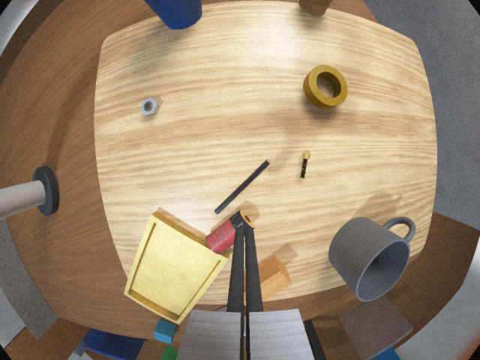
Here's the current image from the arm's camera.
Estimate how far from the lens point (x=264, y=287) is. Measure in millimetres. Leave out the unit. 176
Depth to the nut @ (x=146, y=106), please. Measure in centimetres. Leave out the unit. 18.0
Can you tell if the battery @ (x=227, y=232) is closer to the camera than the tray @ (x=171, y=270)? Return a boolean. True
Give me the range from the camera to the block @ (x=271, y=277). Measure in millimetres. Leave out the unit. 175
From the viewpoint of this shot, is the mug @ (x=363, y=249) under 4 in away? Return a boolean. False
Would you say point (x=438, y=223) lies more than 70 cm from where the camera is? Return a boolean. True
